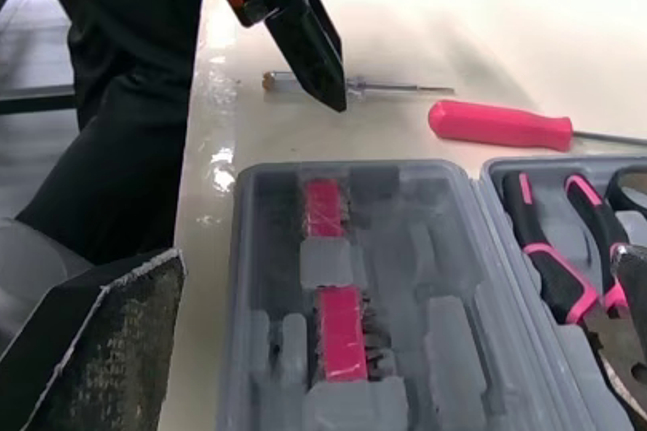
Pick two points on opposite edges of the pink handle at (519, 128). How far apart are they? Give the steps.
Actual span ~ 8.4 cm
Edges: (428, 116), (572, 135)
Apparent span = sqrt((572 - 428)**2 + (135 - 116)**2) = 145 px
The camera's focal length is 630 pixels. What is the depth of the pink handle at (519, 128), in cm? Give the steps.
Distance = focal length * actual span / apparent span = 630 * 8.4 / 145 = 36.5 cm
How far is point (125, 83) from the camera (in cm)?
85.8
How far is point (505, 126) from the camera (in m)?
0.364
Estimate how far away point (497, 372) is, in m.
0.238
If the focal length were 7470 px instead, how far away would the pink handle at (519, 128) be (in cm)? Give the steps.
Distance = focal length * actual span / apparent span = 7470 * 8.4 / 145 = 432.7 cm
